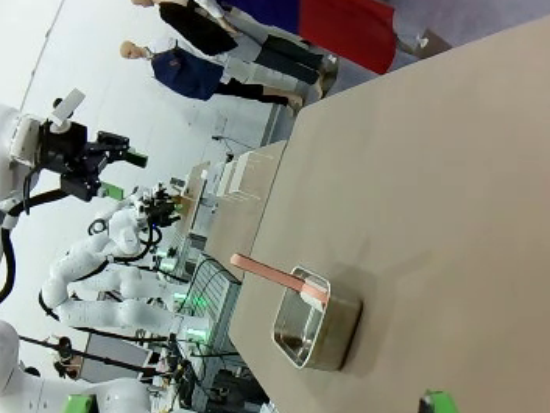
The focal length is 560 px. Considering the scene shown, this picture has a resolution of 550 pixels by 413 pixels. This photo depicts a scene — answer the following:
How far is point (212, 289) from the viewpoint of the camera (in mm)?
2603

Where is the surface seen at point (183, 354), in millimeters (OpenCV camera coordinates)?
(-398, 635, 2345)

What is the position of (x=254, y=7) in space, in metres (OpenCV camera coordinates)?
(-0.093, -0.939, 2.537)

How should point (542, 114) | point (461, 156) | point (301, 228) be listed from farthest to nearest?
point (301, 228) > point (461, 156) > point (542, 114)

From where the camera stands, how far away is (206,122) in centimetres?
504.1

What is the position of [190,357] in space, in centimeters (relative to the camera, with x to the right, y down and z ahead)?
(-36.2, 64.4, 233.1)

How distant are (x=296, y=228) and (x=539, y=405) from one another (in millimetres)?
757

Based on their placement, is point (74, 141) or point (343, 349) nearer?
point (343, 349)

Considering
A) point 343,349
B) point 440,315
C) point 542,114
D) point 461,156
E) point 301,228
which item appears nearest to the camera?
point 542,114

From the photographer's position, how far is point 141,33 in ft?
15.387

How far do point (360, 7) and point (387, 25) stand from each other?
0.168 m

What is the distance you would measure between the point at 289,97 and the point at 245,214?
2806mm

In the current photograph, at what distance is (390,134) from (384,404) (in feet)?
1.347

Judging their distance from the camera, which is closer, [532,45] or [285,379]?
[532,45]

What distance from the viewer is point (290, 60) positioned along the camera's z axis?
408.5 centimetres

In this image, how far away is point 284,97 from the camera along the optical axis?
194.66 inches

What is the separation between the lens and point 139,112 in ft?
15.726

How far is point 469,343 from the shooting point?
19.99 inches

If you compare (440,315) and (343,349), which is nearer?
(440,315)

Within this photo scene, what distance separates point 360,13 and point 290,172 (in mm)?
1649

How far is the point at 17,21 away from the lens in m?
4.336

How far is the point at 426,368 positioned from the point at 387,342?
3.84 inches

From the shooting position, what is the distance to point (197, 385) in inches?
90.63
